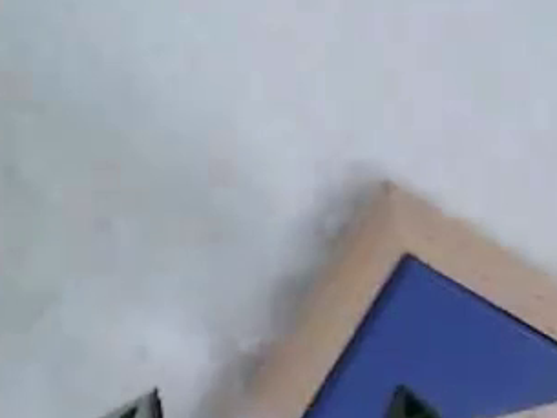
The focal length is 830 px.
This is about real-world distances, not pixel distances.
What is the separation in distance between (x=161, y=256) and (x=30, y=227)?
2.4 centimetres

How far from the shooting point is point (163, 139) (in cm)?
14.8

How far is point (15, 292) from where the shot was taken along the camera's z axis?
146 mm

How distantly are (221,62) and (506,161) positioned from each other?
2.13 inches

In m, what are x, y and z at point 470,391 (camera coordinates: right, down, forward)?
(0.034, 0.032, 0.150)

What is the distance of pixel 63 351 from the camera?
14.8cm

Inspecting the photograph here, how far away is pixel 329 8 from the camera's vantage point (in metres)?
0.149

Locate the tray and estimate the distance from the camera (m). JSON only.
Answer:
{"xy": [353, 263], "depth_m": 0.149}

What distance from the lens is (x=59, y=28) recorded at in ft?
0.473

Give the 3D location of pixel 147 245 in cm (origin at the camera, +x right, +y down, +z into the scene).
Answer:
(-2.4, 0.7, 14.9)

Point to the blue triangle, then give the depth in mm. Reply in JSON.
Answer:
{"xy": [446, 358], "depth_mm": 149}

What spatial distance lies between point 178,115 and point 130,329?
0.040m

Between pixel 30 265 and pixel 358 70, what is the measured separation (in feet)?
0.224

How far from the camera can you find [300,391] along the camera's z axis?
0.147m

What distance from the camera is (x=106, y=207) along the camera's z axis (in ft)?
0.483

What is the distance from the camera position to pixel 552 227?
158 millimetres
